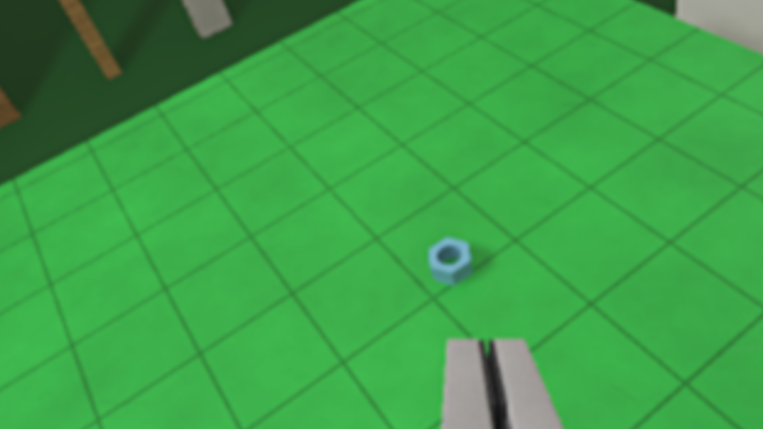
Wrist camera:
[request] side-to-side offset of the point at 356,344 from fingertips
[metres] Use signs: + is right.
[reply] -0.045
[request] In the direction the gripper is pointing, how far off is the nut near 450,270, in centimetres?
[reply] 18.4
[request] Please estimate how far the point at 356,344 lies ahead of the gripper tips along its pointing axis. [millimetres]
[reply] 171
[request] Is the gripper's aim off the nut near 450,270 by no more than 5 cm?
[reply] Yes.
